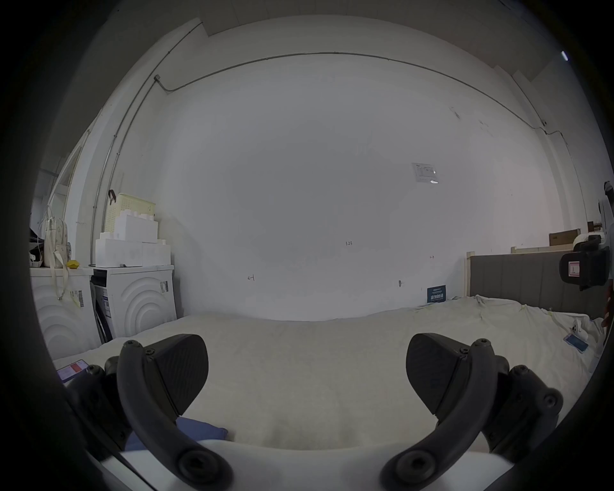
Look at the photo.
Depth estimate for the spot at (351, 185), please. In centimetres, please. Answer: 115.3
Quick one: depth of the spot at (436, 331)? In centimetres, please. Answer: 61.4
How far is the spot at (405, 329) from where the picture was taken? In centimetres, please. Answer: 72.5
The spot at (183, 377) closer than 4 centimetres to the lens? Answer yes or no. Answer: no
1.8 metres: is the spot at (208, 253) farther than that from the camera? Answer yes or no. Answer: no
